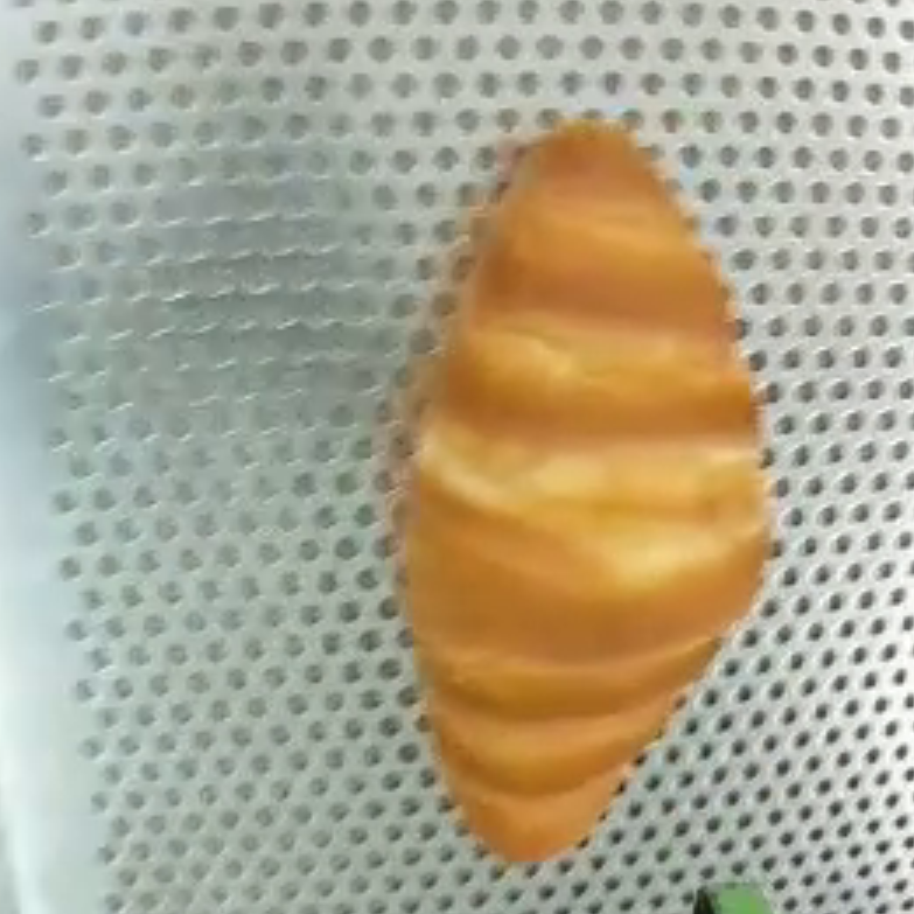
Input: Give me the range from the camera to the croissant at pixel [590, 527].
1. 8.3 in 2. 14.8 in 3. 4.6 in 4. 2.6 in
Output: 1. 8.3 in
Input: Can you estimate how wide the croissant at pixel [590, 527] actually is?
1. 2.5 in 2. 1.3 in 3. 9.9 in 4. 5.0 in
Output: 1. 2.5 in
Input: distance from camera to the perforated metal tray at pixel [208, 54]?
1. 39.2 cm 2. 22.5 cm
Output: 2. 22.5 cm
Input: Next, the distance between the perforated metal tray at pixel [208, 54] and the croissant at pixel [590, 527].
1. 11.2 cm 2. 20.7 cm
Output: 1. 11.2 cm
